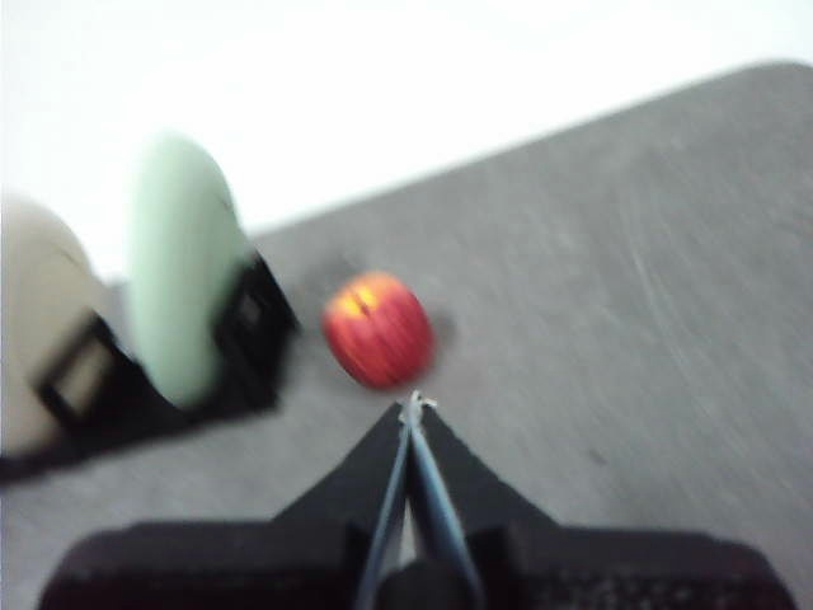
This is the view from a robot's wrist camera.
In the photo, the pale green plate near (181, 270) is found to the left of the gripper.
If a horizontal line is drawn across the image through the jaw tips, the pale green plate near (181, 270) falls above it.
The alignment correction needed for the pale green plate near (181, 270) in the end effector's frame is 151 mm left and 42 mm down.
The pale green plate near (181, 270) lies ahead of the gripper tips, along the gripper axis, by 239 mm.
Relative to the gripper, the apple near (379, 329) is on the left.
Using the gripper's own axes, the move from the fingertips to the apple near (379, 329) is 24 mm left, 80 mm down and 230 mm forward.
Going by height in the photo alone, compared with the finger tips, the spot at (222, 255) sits higher.
